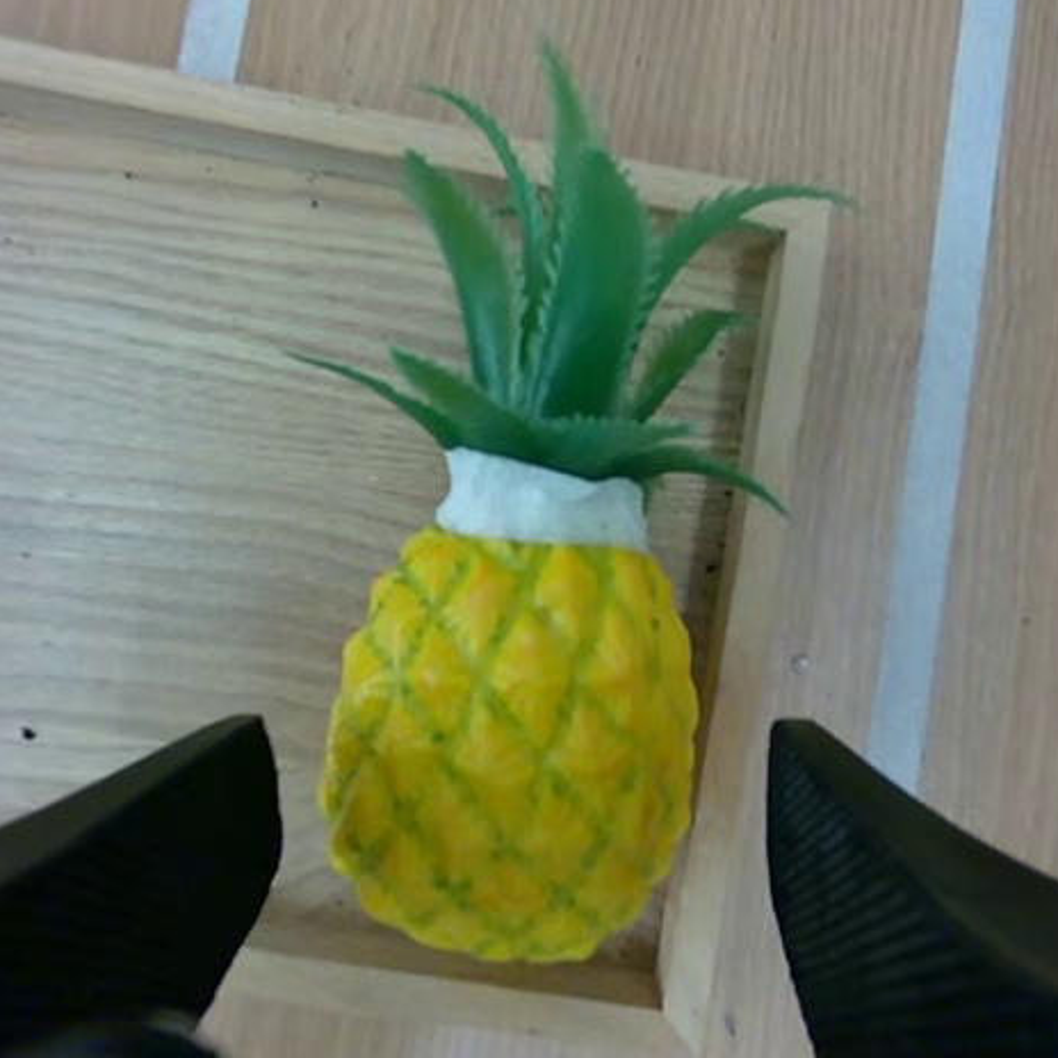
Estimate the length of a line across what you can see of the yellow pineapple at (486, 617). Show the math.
Real size ~ 10.6 cm
Endpoints: (394, 925), (621, 167)
Apparent size = sqrt((621 - 394)**2 + (925 - 167)**2) = 791 px
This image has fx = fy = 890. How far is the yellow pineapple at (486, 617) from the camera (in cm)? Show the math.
Depth = focal length * real size / apparent size = 890 * 10.6 / 791 = 11.9 cm
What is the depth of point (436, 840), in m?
0.116
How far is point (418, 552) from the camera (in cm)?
13.0
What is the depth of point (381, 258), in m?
0.174
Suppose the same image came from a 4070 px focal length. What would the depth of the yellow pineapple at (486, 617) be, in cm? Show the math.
Depth = focal length * real size / apparent size = 4070 * 10.6 / 791 = 54.5 cm
